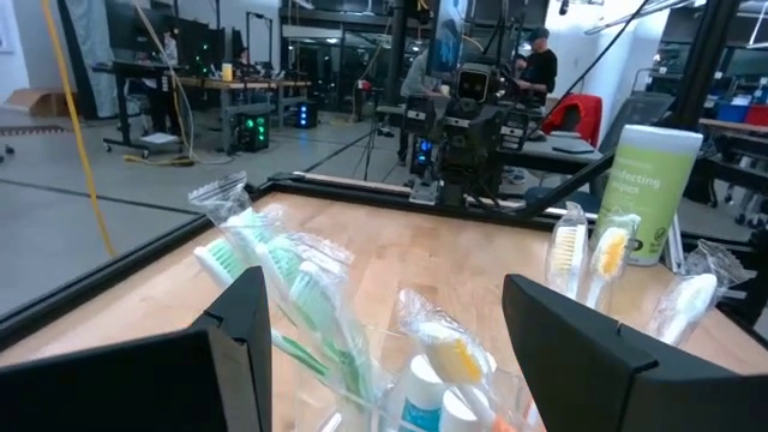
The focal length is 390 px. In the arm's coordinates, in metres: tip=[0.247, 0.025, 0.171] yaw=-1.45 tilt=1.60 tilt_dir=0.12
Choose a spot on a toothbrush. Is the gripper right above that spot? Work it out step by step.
Toothbrush: at (567, 252)
Where the gripper would land: below the image
Gap right in the image ≈ 0.097 m
Gap up in the image ≈ 0.111 m
Image right, in the arm's axes = (cos(yaw), sin(yaw)) = (cos(-1.45), sin(-1.45)) = (0.121, -0.993)
Image up, in the arm's axes = (-sin(yaw), cos(yaw)) = (0.993, 0.121)
Move = gap right × image right + gap up × image up = 0.097 × (0.121, -0.993) + 0.111 × (0.993, 0.121) = (0.122, -0.083) m
Target = tip + move = (0.247, 0.025) + (0.122, -0.083) = (0.369, -0.058) m
Distance to move = √(0.122² + (-0.083)²) = 0.148 m
Lined up (within 0.02 m)? 0.148 ≥ 0.02, so no
